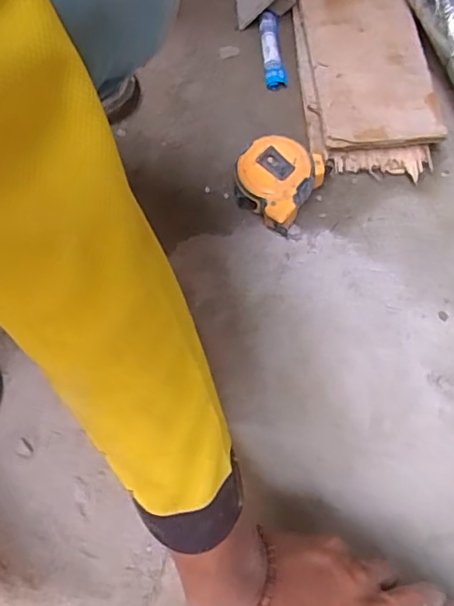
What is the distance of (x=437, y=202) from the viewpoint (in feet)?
1.78

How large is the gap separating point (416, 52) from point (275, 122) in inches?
6.41

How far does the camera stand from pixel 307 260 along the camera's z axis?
51.4 cm

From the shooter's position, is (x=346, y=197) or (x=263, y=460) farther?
(x=346, y=197)

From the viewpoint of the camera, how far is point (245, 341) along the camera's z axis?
49.3cm

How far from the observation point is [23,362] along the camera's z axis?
19.02 inches

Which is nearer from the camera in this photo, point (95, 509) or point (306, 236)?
point (95, 509)

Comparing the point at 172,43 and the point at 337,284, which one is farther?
the point at 172,43

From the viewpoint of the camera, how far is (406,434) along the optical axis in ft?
1.56

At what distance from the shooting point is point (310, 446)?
1.545 ft

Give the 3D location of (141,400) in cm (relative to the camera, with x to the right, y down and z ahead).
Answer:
(-3.4, 3.7, 22.0)

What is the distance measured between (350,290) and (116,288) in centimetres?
34.9

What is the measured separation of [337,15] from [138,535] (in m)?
0.54

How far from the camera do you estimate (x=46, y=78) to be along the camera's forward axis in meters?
0.15

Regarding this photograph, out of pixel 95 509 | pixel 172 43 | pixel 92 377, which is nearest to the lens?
pixel 92 377

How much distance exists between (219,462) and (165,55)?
0.46 meters

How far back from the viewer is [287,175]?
500mm

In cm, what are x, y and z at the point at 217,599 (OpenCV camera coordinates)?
(-0.5, 15.2, 30.2)

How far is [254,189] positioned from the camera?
0.50 meters

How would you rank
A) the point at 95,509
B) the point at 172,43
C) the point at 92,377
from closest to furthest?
the point at 92,377 < the point at 95,509 < the point at 172,43

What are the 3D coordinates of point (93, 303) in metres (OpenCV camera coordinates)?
(-0.046, -0.001, 0.190)

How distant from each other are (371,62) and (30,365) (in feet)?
1.46

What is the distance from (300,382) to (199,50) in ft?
1.21
